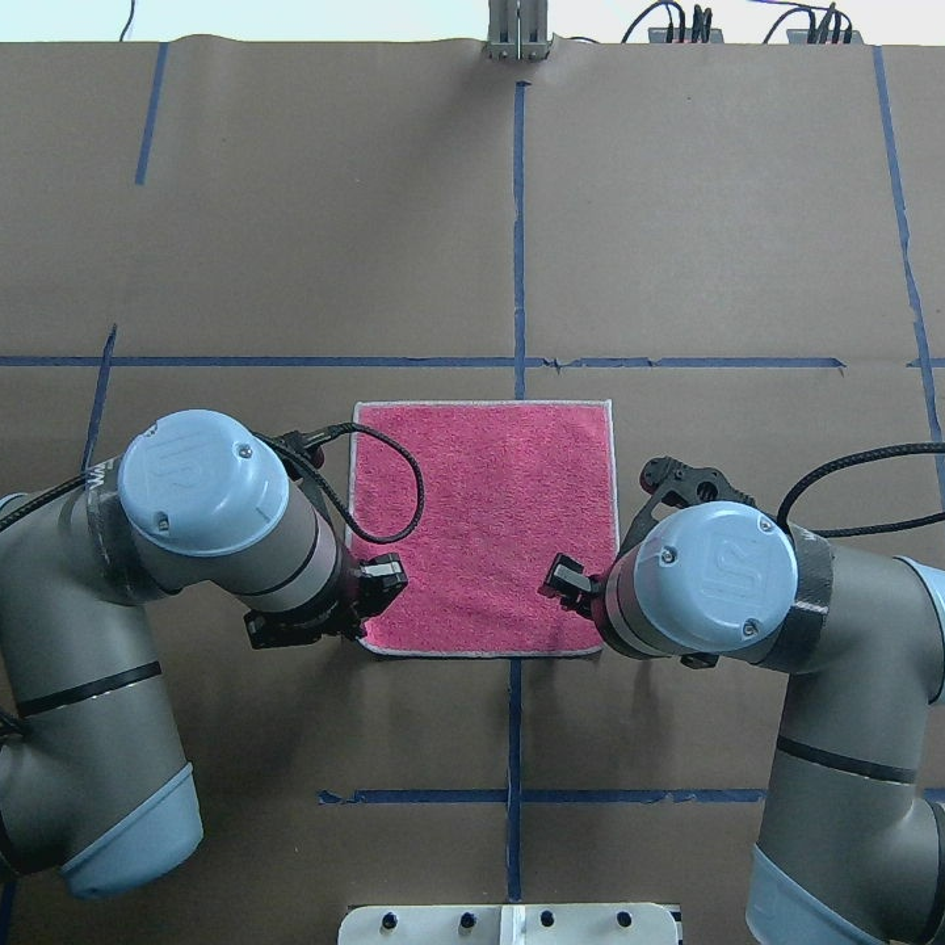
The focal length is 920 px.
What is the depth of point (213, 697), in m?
0.785
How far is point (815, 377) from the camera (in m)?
0.894
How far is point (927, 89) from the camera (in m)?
1.021
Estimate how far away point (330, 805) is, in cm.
75.4
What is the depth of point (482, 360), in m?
0.898
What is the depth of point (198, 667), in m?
0.790
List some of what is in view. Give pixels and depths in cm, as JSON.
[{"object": "aluminium frame post", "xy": [517, 30], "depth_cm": 99.2}]
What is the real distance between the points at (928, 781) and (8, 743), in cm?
67.4
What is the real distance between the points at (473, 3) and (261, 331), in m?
0.595
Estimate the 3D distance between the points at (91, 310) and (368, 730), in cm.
50.1
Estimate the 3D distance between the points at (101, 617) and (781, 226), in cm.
75.0
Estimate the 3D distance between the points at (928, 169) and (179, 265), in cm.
79.1
